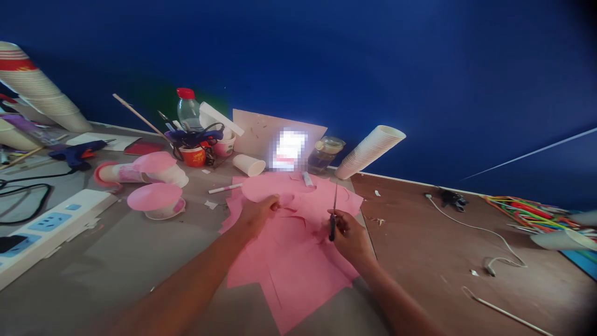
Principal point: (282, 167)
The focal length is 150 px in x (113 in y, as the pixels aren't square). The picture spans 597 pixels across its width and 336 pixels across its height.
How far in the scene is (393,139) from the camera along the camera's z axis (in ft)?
1.126

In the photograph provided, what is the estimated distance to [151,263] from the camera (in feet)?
0.995

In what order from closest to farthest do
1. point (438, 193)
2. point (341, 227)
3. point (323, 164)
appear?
point (341, 227) < point (323, 164) < point (438, 193)

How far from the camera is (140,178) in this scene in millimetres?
323

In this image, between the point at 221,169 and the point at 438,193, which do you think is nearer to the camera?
the point at 221,169

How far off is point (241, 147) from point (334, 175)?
0.342m

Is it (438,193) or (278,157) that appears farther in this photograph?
(438,193)

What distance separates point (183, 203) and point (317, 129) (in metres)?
0.406

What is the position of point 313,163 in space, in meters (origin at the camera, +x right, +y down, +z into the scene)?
(0.096, -0.017, 0.454)

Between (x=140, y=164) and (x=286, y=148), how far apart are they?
1.148 feet

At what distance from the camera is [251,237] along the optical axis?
262 millimetres

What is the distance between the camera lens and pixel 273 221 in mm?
334

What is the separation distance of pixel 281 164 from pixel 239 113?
23.0 centimetres

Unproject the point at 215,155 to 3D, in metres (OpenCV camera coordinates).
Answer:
(-0.213, -0.056, 0.474)

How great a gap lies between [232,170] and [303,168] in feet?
0.716

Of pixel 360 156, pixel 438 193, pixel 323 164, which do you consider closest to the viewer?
pixel 360 156

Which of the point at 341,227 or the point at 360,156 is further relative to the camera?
the point at 360,156

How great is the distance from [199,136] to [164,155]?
8.7cm

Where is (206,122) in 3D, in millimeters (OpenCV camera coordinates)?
(-185, -149, 363)

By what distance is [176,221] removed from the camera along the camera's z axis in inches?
12.10

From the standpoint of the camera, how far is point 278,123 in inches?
15.62

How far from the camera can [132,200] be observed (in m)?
0.255

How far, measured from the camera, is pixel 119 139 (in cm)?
44.6
